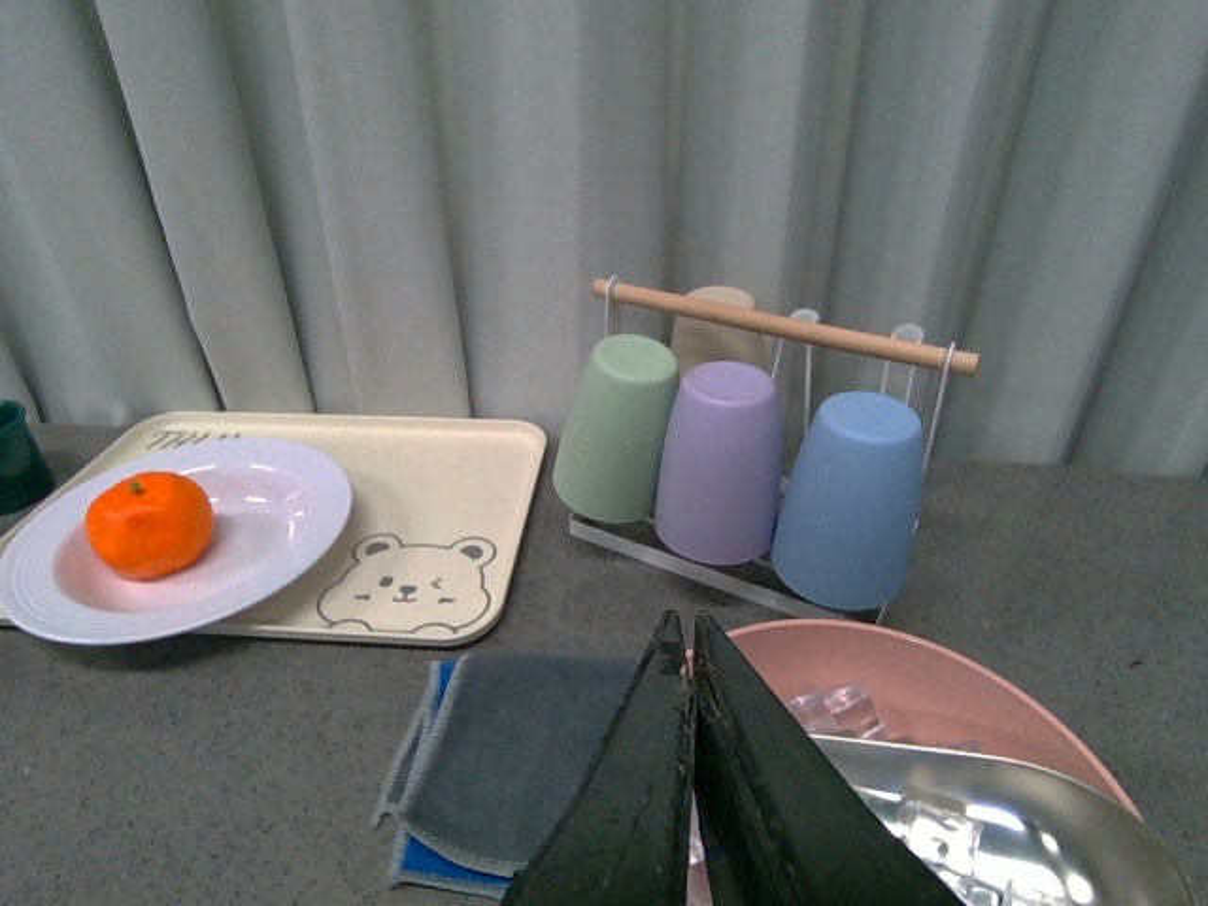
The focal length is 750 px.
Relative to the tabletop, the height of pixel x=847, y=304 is 0.12 m.
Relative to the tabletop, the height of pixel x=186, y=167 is 0.24 m.
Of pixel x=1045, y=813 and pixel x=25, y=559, pixel x=25, y=559 is lower.
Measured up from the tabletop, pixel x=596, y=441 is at 0.11 m.
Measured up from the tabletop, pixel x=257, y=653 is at 0.00 m.
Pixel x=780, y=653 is 0.09 m above the tabletop.
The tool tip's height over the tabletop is 0.28 m.
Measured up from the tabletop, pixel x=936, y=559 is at 0.00 m.
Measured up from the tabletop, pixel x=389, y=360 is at 0.08 m.
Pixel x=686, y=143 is 0.25 m above the tabletop.
